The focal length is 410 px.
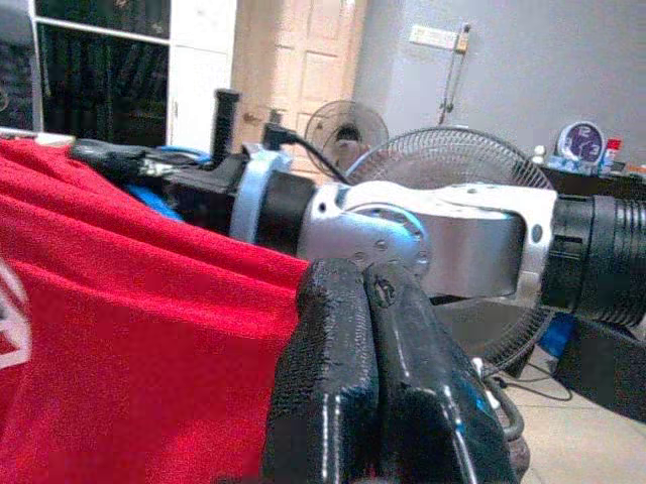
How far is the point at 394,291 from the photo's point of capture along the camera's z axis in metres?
0.08

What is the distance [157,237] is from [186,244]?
0.035 ft

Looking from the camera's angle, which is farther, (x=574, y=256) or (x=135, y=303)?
(x=574, y=256)

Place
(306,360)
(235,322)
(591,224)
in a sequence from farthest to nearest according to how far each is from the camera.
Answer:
(591,224) > (235,322) > (306,360)

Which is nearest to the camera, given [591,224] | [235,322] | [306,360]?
[306,360]

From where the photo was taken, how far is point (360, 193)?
0.666ft

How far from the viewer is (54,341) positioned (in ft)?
0.48

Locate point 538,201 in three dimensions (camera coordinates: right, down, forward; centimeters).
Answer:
(9.7, -1.9, 18.7)

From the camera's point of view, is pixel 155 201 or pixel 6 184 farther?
pixel 155 201

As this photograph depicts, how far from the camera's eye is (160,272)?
0.424ft

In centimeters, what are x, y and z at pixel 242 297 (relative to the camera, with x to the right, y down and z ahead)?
(-2.5, 1.6, 12.3)

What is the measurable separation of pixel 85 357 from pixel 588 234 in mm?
212

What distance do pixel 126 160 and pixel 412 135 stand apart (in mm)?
613

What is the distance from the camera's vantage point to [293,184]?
0.21 metres

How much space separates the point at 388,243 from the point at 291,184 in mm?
58

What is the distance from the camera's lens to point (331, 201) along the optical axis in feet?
0.65

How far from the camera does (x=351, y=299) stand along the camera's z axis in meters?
0.07

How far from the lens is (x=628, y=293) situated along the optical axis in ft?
0.59

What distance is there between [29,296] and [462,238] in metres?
0.17

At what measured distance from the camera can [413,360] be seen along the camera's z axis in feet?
0.20

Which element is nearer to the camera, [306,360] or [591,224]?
[306,360]

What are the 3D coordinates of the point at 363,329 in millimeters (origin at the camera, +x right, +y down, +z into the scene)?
(6, 14, 67)

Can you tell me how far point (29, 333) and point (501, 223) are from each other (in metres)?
0.20
